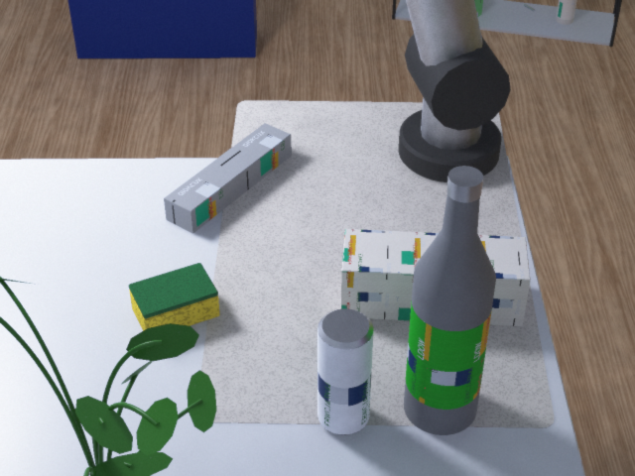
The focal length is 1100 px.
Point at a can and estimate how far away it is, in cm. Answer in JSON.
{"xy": [344, 371], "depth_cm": 104.5}
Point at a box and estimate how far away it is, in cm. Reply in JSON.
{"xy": [227, 178], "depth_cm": 137.4}
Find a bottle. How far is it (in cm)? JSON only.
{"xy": [450, 315], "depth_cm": 100.1}
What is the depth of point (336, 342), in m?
1.026
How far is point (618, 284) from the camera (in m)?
2.342
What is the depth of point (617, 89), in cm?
291.0
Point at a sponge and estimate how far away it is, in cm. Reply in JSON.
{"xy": [175, 297], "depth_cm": 120.8}
